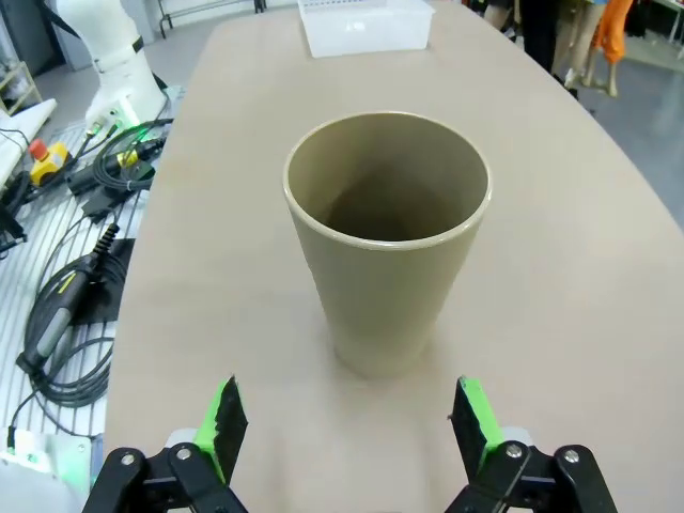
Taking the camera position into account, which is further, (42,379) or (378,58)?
(378,58)

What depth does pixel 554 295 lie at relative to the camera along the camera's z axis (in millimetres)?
292

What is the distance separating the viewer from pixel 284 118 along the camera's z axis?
1.501ft

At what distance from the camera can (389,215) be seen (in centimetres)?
22.6

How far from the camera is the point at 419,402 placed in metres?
0.25

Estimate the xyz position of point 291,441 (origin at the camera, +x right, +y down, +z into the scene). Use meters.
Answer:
(-0.035, 0.114, 0.240)

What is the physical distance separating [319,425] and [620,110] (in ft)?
9.22

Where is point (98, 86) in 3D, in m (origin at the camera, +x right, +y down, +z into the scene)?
(-1.985, -1.497, 2.452)

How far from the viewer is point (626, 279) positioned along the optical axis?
0.967ft

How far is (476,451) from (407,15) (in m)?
0.61

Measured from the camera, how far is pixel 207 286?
31.5 cm

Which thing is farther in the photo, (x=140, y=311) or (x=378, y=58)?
(x=378, y=58)

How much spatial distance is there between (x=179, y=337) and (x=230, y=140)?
0.26 metres

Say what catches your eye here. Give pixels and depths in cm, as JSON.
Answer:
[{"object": "cup", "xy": [388, 246], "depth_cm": 13.2}]

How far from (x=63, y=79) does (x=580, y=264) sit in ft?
14.02

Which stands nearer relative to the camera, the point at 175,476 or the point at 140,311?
the point at 175,476

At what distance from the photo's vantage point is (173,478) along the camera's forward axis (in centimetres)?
8.2

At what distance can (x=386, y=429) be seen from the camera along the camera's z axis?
0.24 metres
